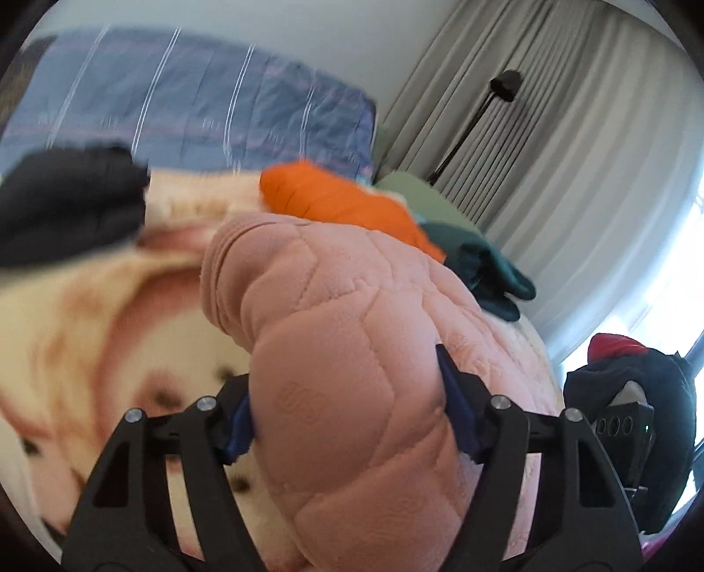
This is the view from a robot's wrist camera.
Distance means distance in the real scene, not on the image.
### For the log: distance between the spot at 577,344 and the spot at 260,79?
1.65m

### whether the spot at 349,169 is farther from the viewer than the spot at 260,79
yes

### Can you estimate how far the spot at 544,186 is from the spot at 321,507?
1.27m

